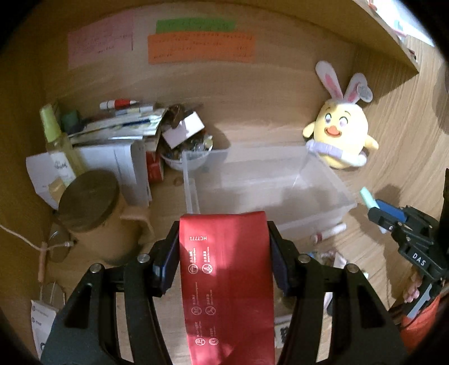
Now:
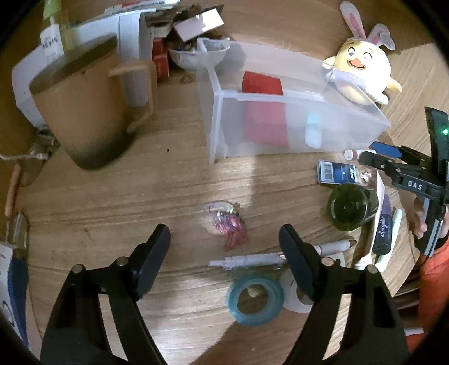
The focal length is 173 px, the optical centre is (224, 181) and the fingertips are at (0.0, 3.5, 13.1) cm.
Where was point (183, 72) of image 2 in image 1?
[176, 173]
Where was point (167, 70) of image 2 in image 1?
[161, 175]
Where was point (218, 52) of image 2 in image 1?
[201, 158]
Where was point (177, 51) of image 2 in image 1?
[167, 158]
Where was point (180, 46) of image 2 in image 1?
[169, 152]
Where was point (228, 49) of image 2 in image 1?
[210, 150]
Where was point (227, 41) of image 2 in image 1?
[210, 140]
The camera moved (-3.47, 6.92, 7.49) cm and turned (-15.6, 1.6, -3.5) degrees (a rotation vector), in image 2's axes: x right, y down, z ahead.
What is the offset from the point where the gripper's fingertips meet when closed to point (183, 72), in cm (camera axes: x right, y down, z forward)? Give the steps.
In image 1: (176, 173)
Lens distortion: too large to triangulate
Depth by eye ~ 25.1 cm
Right of the camera ~ -7.0 cm
Down from the camera ~ -19.0 cm
Offset = (right, down, depth) - fingertips = (-7.0, -19.0, 25.1) - (0.0, 3.5, 13.1) = (-7.0, -22.5, 12.0) cm
Would the fingertips close on that exact spot? no
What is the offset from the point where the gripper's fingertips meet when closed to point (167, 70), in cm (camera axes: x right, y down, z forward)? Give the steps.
In image 1: (161, 175)
Lens distortion: too large to triangulate
Depth by eye ~ 21.3 cm
Right of the camera ~ -8.7 cm
Down from the camera ~ -16.8 cm
Offset = (right, down, depth) - fingertips = (-8.7, -16.8, 21.3) - (0.0, 3.5, 13.1) = (-8.7, -20.3, 8.2) cm
Would the fingertips close on that exact spot? no
